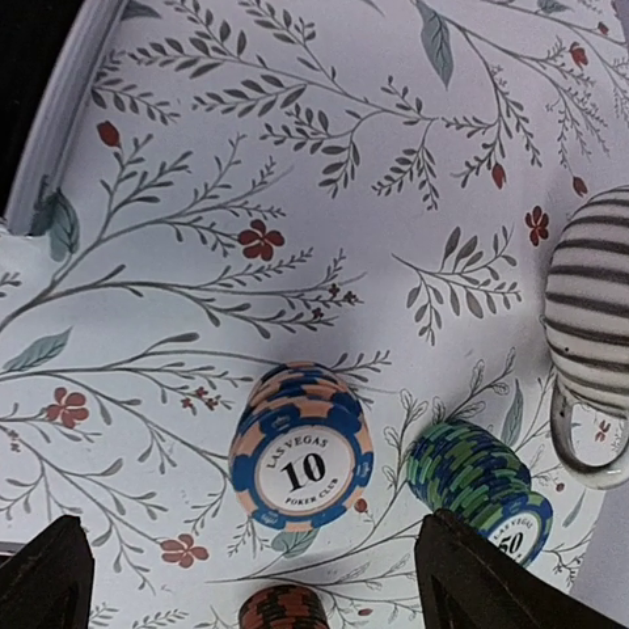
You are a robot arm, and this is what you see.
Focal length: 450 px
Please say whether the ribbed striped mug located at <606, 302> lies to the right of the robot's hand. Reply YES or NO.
YES
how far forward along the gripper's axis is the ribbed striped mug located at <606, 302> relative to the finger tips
It's 5.0 cm.
